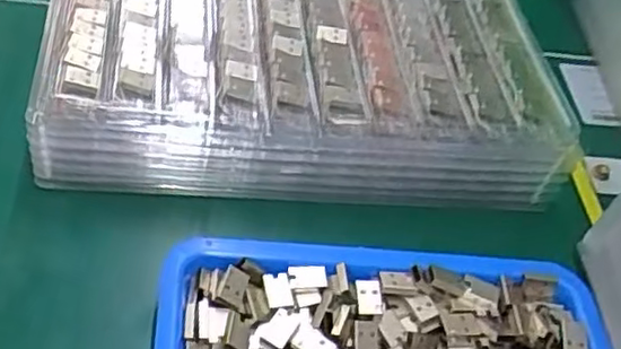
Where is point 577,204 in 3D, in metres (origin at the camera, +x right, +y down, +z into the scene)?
(0.153, 0.017, 0.429)

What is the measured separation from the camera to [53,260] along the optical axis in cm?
36.1

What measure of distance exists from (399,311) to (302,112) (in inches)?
4.50

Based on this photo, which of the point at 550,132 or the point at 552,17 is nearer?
the point at 550,132

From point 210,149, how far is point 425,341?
0.142 meters

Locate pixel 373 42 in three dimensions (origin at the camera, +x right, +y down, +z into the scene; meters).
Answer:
(0.036, -0.077, 0.424)

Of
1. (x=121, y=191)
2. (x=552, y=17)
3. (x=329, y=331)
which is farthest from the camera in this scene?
(x=552, y=17)

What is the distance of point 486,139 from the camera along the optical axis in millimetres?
391

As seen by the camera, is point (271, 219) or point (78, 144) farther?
point (271, 219)

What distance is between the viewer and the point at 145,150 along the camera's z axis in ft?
1.214

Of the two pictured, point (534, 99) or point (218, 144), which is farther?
point (534, 99)

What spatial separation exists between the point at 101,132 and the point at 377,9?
18.8 cm

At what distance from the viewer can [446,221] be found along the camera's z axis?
43.4 cm

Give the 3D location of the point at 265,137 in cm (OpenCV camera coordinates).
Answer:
(-2.3, -1.9, 37.0)

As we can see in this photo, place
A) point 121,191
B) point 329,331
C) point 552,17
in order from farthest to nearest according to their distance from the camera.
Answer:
point 552,17, point 121,191, point 329,331

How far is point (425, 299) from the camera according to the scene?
357 mm

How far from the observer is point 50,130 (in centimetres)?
35.7

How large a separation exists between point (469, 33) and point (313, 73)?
10.6cm

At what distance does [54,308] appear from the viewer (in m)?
0.345

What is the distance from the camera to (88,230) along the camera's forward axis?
1.235 feet

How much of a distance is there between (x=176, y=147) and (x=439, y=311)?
6.07 inches

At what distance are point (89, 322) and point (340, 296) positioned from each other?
0.398 feet

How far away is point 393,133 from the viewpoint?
387 mm
